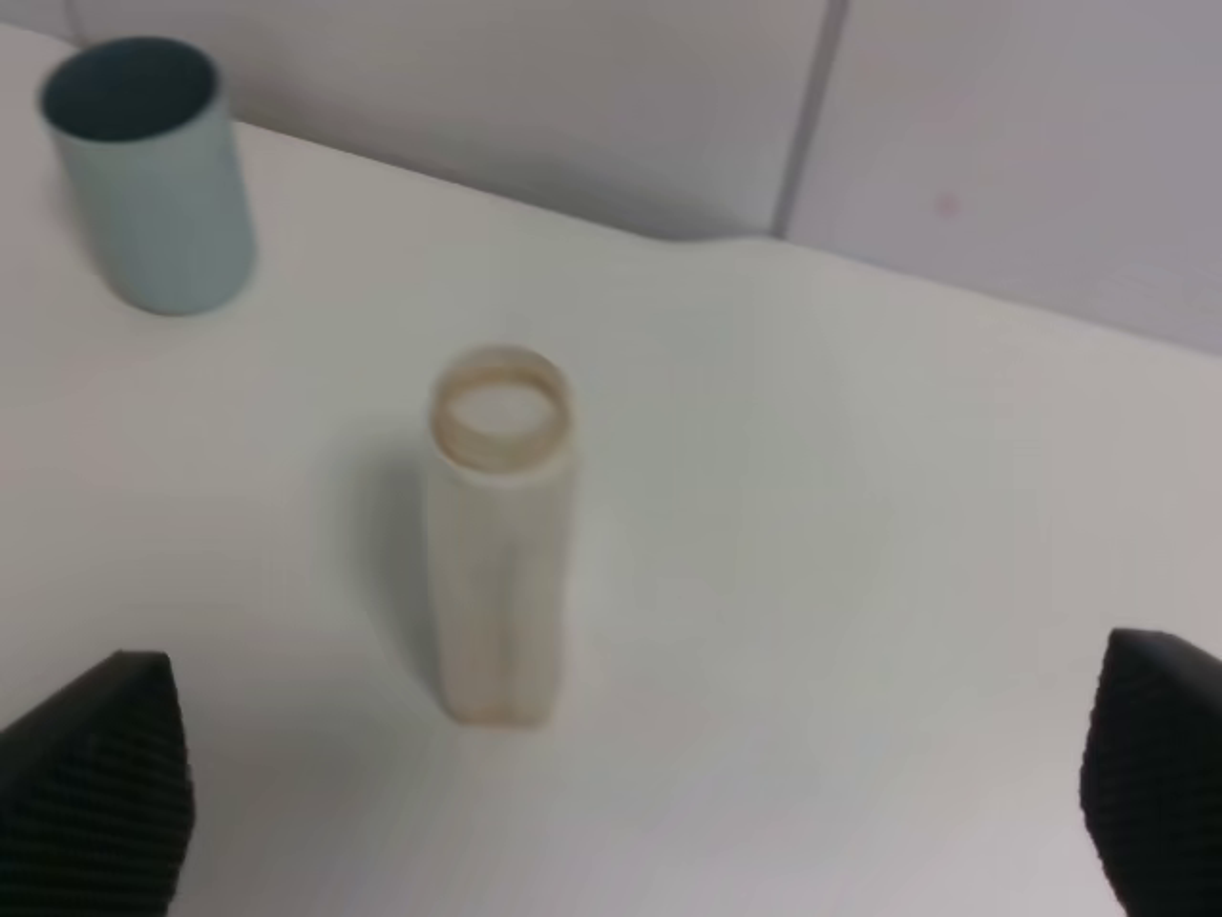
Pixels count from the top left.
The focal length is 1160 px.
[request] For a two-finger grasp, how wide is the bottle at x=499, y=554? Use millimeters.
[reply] 41 millimeters
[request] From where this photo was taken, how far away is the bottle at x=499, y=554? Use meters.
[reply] 0.307 meters
